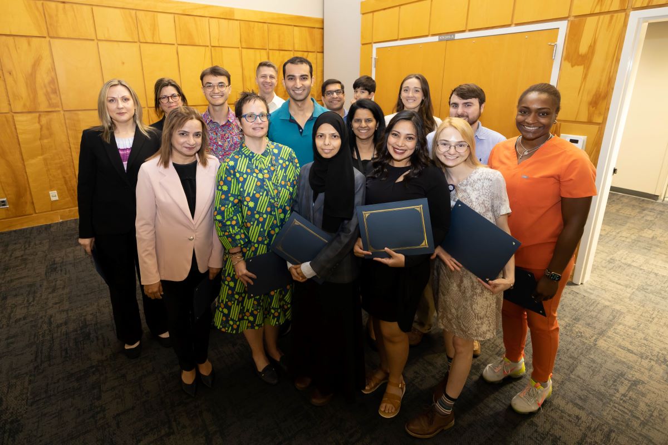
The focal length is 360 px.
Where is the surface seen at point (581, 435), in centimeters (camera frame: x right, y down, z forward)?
(138, 119, 201)

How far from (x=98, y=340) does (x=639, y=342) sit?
13.7 feet

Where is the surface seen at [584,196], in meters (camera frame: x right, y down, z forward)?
(1.19, -0.12, 1.72)

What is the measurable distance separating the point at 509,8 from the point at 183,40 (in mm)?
4518

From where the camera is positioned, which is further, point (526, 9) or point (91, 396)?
point (526, 9)

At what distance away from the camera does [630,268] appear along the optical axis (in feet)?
12.8

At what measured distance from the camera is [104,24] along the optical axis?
488 centimetres

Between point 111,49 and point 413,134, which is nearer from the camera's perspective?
point 413,134

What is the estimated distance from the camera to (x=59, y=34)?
4.64 m

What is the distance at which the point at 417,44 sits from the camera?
476 centimetres

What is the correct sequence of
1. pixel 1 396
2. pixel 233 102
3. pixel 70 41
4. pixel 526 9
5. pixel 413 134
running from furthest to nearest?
pixel 233 102 → pixel 70 41 → pixel 526 9 → pixel 1 396 → pixel 413 134

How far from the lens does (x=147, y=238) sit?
197cm

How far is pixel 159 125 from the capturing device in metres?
2.90

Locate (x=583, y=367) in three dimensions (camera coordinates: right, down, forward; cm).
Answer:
(174, 102, 252)

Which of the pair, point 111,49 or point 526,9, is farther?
point 111,49

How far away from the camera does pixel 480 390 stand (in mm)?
2311

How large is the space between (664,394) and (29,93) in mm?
6984

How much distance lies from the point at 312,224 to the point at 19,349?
2.56 m

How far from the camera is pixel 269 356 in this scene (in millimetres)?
2549

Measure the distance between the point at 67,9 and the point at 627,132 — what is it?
883 cm

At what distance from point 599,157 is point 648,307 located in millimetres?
1415

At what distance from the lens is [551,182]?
1767 mm

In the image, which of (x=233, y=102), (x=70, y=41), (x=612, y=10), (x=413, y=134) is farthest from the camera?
(x=233, y=102)
